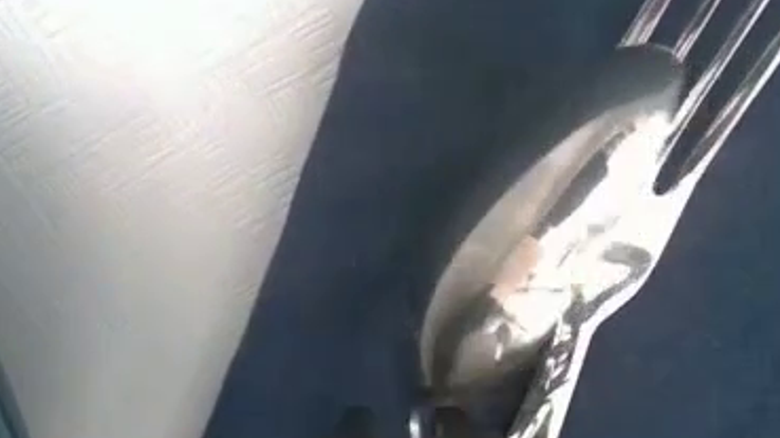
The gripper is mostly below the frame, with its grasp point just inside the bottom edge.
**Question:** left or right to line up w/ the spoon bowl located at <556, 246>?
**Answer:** I'm going with right.

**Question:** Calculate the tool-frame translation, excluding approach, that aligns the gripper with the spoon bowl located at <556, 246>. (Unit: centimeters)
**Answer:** Move 2.4 cm to the right and 2.8 cm up.

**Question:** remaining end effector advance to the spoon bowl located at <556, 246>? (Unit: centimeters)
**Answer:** It's 1.0 cm.

